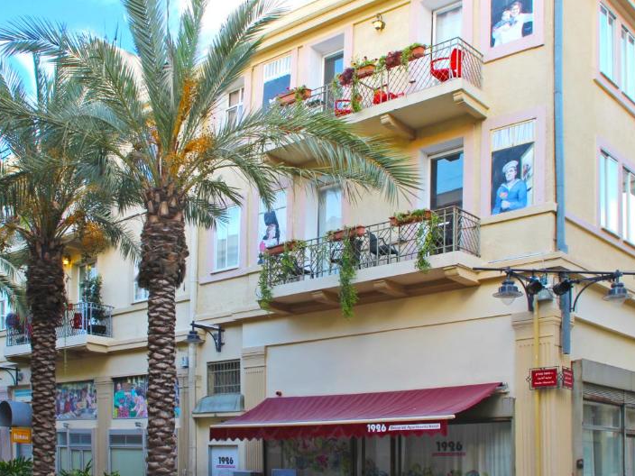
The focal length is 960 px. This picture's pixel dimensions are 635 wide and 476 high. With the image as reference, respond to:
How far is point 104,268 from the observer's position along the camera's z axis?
27.7 m

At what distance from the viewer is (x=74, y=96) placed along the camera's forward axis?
62.3ft

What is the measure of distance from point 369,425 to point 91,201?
7.44 metres

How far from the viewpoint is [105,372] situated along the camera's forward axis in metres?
26.8

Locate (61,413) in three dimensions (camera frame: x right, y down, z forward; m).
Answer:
(-7.65, 5.25, 28.64)

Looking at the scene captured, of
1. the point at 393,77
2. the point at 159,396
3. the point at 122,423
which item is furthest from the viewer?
the point at 122,423

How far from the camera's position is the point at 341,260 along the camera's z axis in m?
18.9

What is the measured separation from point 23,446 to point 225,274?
11.5 metres

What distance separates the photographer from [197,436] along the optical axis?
75.7 feet

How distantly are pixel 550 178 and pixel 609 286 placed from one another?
2.57 metres

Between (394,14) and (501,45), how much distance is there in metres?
2.99

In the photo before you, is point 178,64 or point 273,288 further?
point 273,288

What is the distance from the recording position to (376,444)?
19117 mm

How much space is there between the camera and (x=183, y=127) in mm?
16878

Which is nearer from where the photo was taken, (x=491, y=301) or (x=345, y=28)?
(x=491, y=301)

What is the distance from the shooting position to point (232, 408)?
22021mm

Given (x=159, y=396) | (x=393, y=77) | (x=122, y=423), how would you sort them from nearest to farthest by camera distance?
1. (x=159, y=396)
2. (x=393, y=77)
3. (x=122, y=423)

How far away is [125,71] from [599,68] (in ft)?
30.8

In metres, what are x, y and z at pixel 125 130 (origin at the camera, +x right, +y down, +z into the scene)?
(-3.25, -1.83, 16.23)

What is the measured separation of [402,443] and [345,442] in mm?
1514

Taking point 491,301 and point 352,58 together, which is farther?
point 352,58

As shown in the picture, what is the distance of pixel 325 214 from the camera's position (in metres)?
21.3

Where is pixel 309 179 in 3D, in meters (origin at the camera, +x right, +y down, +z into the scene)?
(-0.14, -1.05, 17.29)
